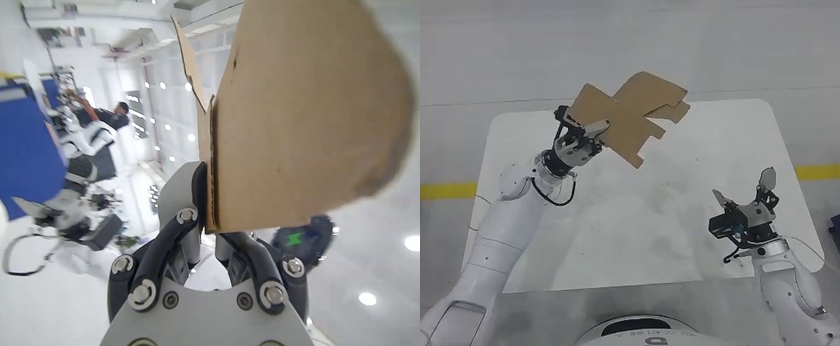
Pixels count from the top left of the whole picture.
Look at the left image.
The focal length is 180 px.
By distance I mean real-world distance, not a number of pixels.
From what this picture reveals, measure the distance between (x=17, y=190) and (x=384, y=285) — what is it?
6302 millimetres

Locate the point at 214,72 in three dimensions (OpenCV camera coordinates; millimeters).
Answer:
(161, -3539, 6217)

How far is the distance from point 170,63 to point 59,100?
19.833ft

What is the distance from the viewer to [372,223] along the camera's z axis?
12.240ft

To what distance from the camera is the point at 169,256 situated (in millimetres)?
75

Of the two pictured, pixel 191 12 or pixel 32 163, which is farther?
pixel 191 12

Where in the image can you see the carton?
[301,120]

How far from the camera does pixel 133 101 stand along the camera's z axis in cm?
770.7

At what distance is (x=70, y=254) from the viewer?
0.364m

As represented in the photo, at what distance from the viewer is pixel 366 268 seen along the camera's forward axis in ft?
12.684

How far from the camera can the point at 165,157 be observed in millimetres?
8329

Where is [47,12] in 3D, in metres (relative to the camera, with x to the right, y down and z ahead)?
(-4.005, -4.007, 3.838)

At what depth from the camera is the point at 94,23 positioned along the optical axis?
15.336 ft

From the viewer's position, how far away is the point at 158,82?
749.0 centimetres

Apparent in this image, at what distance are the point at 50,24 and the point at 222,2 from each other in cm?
457.8

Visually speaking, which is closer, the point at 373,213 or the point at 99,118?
the point at 99,118

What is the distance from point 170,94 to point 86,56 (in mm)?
3190

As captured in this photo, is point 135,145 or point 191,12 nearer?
point 191,12
